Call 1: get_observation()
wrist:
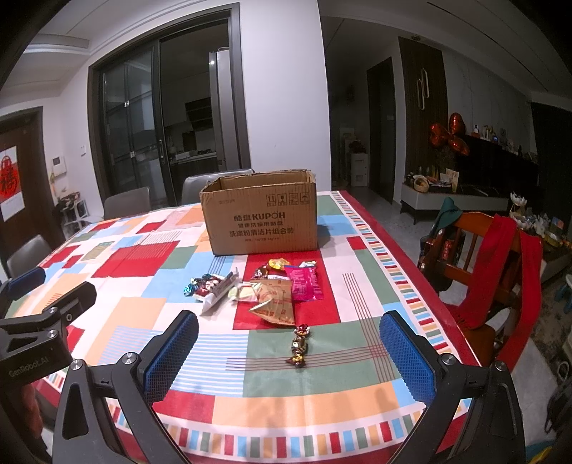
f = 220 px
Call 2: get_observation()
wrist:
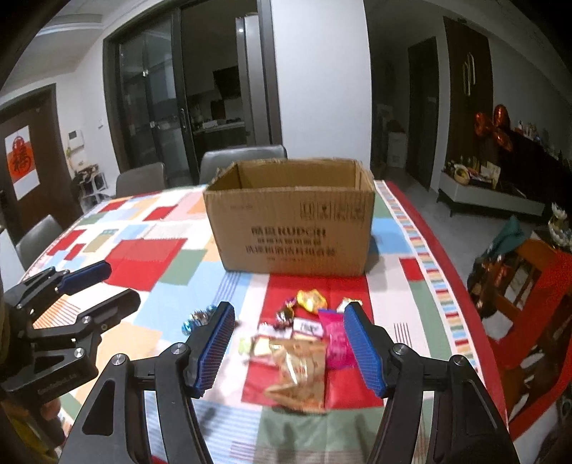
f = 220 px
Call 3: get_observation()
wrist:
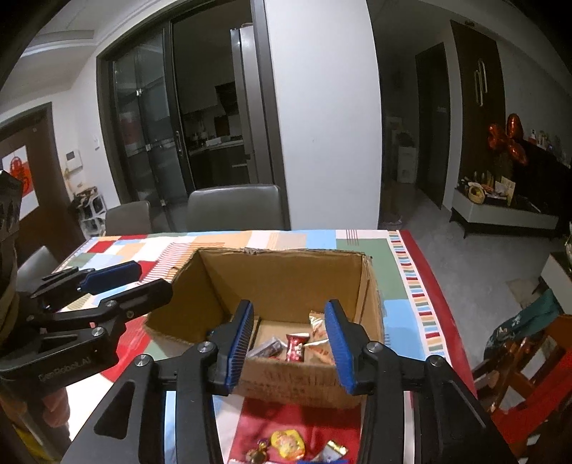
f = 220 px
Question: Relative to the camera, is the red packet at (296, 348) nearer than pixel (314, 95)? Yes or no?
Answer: yes

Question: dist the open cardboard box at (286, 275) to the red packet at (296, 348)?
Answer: approx. 11 cm

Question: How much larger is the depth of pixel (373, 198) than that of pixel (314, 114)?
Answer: approx. 23 cm

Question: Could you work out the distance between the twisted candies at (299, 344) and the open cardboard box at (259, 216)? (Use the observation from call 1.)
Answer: approx. 26 cm

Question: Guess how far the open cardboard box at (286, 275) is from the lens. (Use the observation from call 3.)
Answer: approx. 29 cm

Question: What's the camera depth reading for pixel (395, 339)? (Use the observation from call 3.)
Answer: approx. 30 cm

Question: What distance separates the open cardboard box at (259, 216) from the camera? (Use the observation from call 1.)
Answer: approx. 43 cm

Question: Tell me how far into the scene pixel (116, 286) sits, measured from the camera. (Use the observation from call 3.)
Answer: approx. 14 cm

